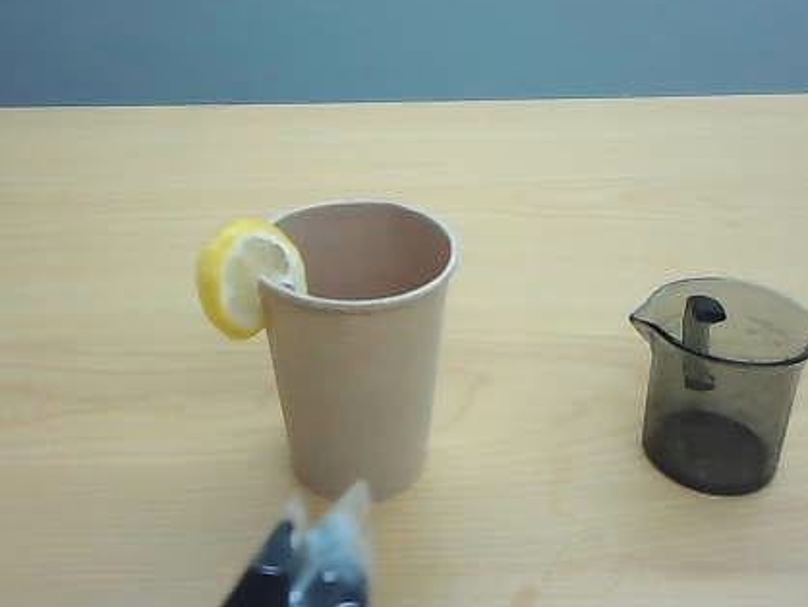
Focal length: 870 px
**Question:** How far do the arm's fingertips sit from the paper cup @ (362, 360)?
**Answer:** 189 millimetres

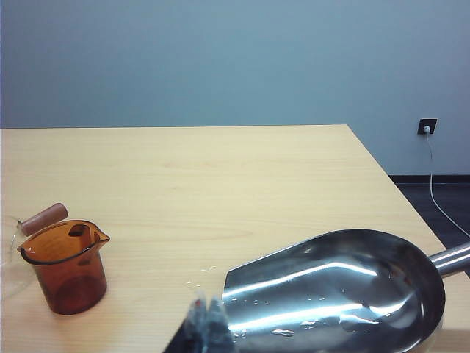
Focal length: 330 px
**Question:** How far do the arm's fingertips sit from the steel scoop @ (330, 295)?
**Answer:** 206 millimetres

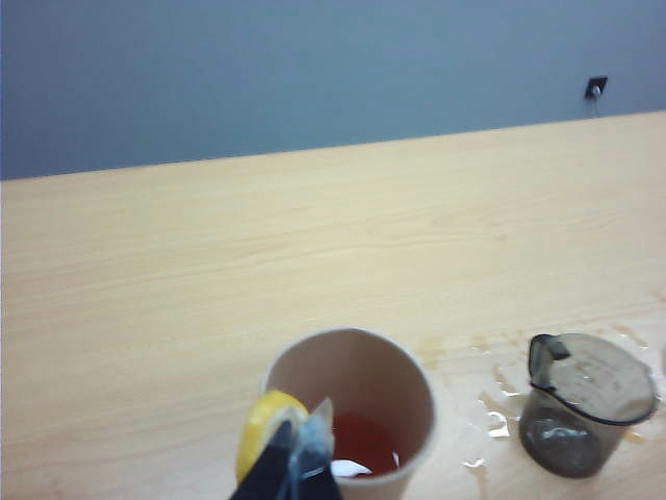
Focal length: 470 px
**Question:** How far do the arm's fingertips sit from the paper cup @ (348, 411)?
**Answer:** 163 millimetres

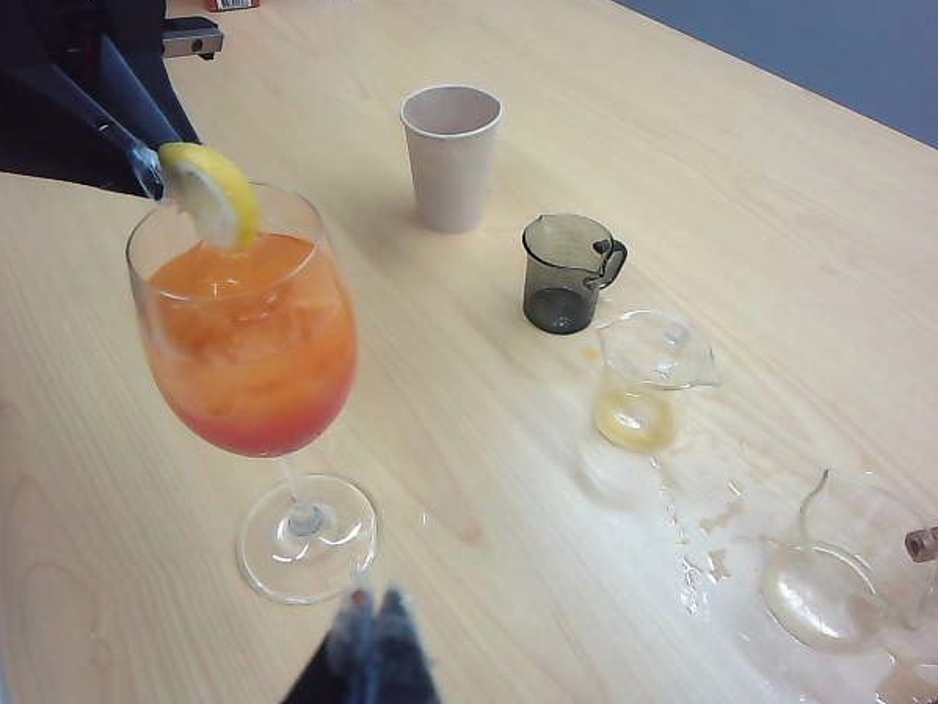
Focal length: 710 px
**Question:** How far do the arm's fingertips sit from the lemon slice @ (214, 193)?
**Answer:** 187 millimetres

